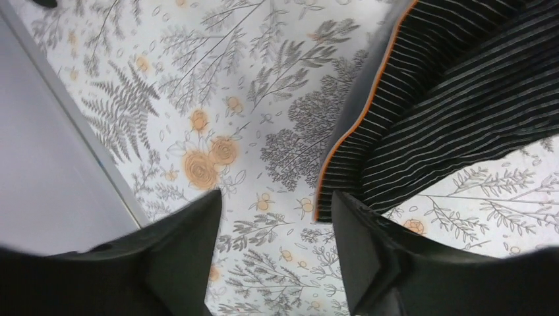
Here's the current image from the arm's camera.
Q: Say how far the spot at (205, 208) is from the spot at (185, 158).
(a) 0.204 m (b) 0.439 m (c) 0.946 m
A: (a) 0.204 m
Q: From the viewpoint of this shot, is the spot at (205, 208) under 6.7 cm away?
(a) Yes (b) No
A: (b) No
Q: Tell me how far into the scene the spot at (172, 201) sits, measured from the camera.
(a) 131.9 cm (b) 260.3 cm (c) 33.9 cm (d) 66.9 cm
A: (c) 33.9 cm
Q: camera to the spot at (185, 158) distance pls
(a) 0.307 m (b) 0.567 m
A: (a) 0.307 m
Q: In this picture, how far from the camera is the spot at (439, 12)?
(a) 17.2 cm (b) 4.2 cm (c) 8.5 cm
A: (a) 17.2 cm
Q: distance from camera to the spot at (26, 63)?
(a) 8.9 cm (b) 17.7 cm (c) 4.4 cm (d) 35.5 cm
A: (d) 35.5 cm
